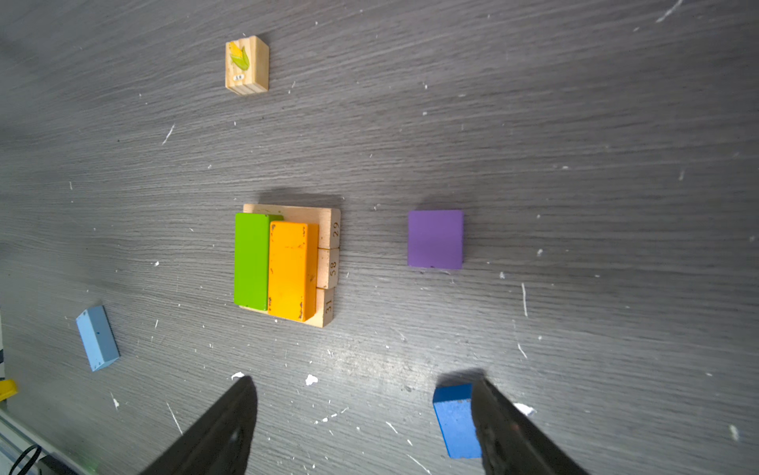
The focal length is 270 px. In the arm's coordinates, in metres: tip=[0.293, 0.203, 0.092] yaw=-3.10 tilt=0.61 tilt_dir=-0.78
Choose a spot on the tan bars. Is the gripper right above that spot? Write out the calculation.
Tan bars: at (329, 268)
Spot straight below the gripper: (416, 321)
Error right in the image ≈ -0.054 m
Error up in the image ≈ 0.031 m
Image right, in the arm's axes = (cos(yaw), sin(yaw)) = (cos(-3.10), sin(-3.10)) = (-0.999, -0.042)
Image up, in the arm's axes = (-sin(yaw), cos(yaw)) = (0.042, -0.999)
Move = error right × image right + error up × image up = -0.054 × (-0.999, -0.042) + 0.031 × (0.042, -0.999) = (0.055, -0.029) m
Target = tip + move = (0.293, 0.203) + (0.055, -0.029) = (0.348, 0.174) m
Length of the move = √(0.055² + (-0.029)²) = 0.062 m
Lined up (within 0.02 m)? 0.062 ≥ 0.02, so no
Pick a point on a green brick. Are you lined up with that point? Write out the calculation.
Green brick: at (252, 262)
Spot straight below the gripper: (416, 321)
Error right in the image ≈ -0.103 m
Error up in the image ≈ 0.034 m
Image right, in the arm's axes = (cos(yaw), sin(yaw)) = (cos(-3.10), sin(-3.10)) = (-0.999, -0.042)
Image up, in the arm's axes = (-sin(yaw), cos(yaw)) = (0.042, -0.999)
Move = error right × image right + error up × image up = -0.103 × (-0.999, -0.042) + 0.034 × (0.042, -0.999) = (0.104, -0.030) m
Target = tip + move = (0.293, 0.203) + (0.104, -0.030) = (0.397, 0.173) m
Length of the move = √(0.104² + (-0.030)²) = 0.108 m
Lined up (within 0.02 m)? 0.108 ≥ 0.02, so no
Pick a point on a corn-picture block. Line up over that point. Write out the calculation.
Corn-picture block: at (246, 64)
Spot straight below the gripper: (416, 321)
Error right in the image ≈ -0.118 m
Error up in the image ≈ 0.166 m
Image right, in the arm's axes = (cos(yaw), sin(yaw)) = (cos(-3.10), sin(-3.10)) = (-0.999, -0.042)
Image up, in the arm's axes = (-sin(yaw), cos(yaw)) = (0.042, -0.999)
Move = error right × image right + error up × image up = -0.118 × (-0.999, -0.042) + 0.166 × (0.042, -0.999) = (0.125, -0.161) m
Target = tip + move = (0.293, 0.203) + (0.125, -0.161) = (0.418, 0.042) m
Length of the move = √(0.125² + (-0.161)²) = 0.204 m
Lined up before the move (within 0.02 m)? 0.204 ≥ 0.02, so no
